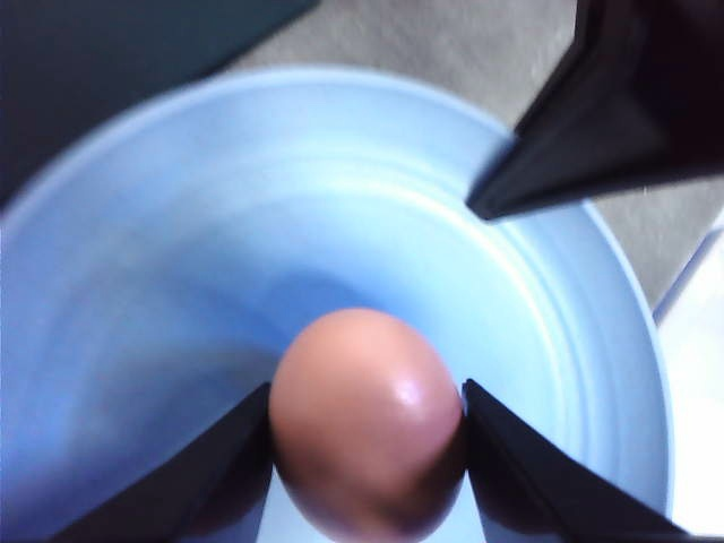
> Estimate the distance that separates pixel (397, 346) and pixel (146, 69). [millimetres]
238mm
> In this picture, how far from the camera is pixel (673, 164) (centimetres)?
12.8cm
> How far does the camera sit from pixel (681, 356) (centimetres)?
30.6cm
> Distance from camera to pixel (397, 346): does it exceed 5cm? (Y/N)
Y
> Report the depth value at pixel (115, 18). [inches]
10.6in
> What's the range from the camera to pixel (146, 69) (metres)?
0.267m
